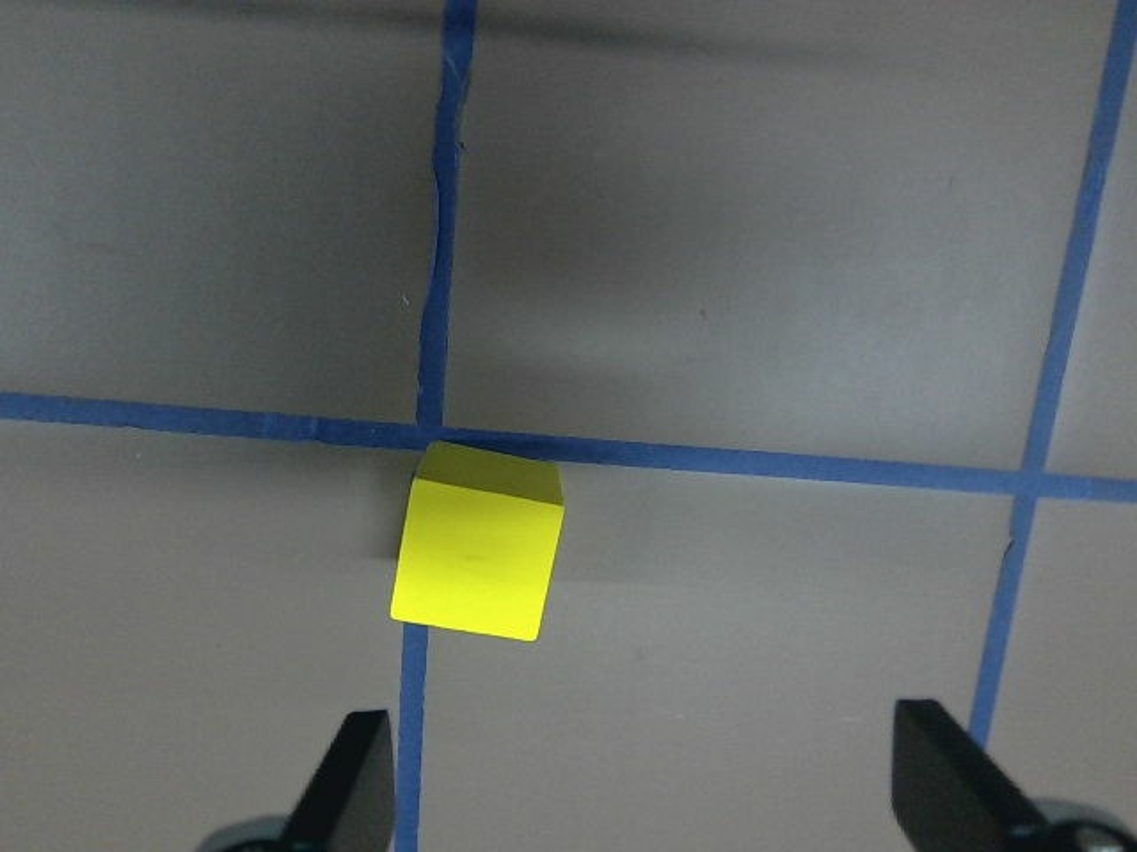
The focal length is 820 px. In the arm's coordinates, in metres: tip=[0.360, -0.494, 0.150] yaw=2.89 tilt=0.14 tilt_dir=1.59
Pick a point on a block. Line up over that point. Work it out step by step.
Block: pixel (475, 565)
Where the gripper would land: (591, 486)
Offset right in the image: about -0.040 m
Offset up in the image: about -0.009 m
Image right, in the arm's axes = (cos(yaw), sin(yaw)) = (cos(2.89), sin(2.89)) = (-0.969, 0.249)
Image up, in the arm's axes = (-sin(yaw), cos(yaw)) = (-0.249, -0.969)
Move = offset right * image right + offset up * image up = -0.040 * (-0.969, 0.249) + (-0.009) * (-0.249, -0.969) = (0.041, -0.001) m
Goal = tip + move = (0.360, -0.494) + (0.041, -0.001) = (0.401, -0.495) m
Distance to move = sqrt(0.041^2 + (-0.001)^2) = 0.041 m
Lined up to begin with (within 0.02 m)? 0.041 >= 0.02, so no
